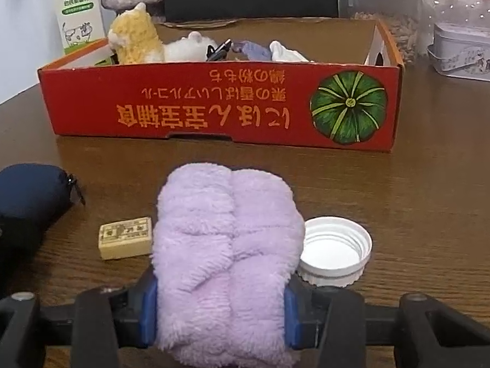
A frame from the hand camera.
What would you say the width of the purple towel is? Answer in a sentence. Side to side, the width of the purple towel is about 4.4 cm.
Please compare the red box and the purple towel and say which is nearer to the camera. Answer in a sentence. From the camera's viewpoint, the closer of the red box and the purple towel is the purple towel.
